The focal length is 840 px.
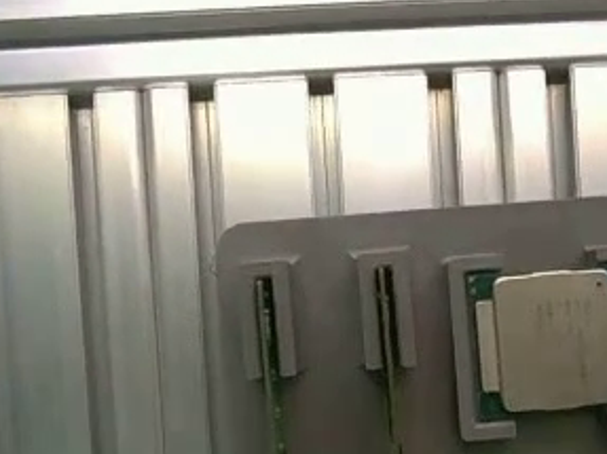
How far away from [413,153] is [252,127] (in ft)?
0.178

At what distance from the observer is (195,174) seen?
0.290 m

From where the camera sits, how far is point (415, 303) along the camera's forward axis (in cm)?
26.8

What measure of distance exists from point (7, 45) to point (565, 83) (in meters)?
0.189

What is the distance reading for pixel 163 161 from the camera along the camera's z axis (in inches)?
11.31

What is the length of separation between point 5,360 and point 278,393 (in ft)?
0.310

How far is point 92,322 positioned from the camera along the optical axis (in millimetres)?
284

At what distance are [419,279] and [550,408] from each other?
5.9cm

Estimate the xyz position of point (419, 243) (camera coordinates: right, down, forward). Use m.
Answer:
(0.038, 0.006, 0.272)

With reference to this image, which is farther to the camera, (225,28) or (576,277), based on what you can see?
(225,28)

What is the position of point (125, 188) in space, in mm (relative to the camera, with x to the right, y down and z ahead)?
(-59, -12, 287)

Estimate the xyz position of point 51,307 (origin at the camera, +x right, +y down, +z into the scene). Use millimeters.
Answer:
(-83, 27, 283)

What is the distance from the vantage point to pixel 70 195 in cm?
28.7

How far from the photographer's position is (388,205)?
28.0 cm

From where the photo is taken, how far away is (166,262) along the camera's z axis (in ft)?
0.932

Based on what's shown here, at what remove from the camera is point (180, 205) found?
28.6 cm

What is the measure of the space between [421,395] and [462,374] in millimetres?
17

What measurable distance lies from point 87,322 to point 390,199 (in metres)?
0.109

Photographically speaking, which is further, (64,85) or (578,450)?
(64,85)

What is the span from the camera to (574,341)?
25.2 centimetres
